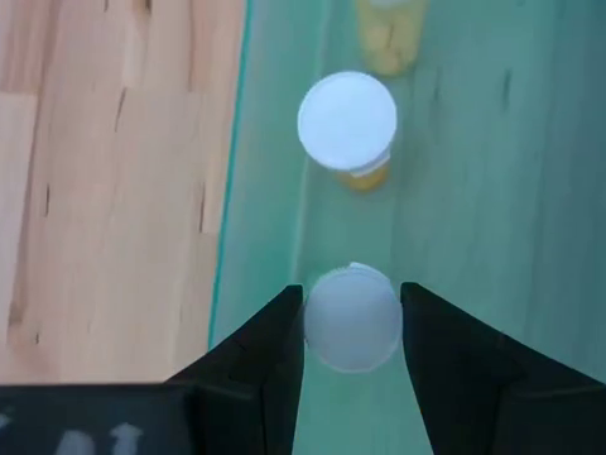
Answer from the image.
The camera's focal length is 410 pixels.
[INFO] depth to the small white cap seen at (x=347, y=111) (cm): 11
